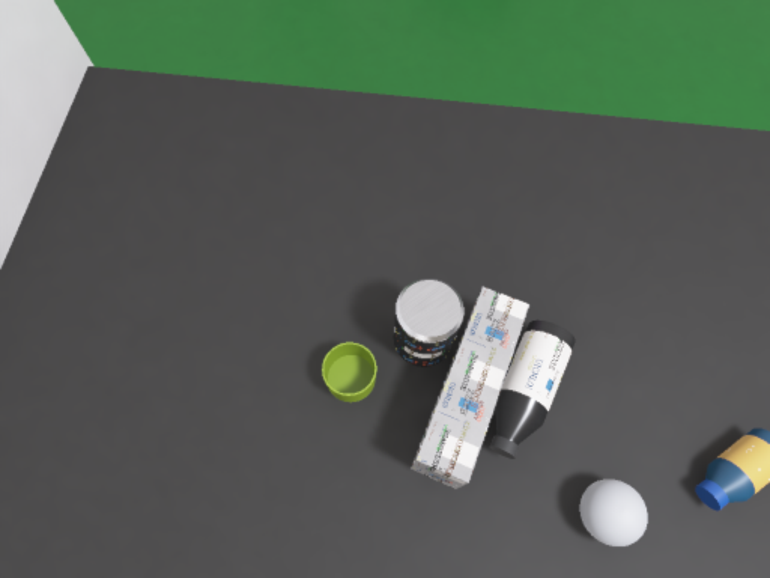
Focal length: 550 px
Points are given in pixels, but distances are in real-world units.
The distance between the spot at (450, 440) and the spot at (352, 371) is 16.8 centimetres.
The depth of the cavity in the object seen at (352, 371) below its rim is 4.1 centimetres.
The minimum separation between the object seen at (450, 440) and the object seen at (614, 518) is 12.6 centimetres.
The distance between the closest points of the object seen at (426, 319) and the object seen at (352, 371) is 3.4 centimetres.
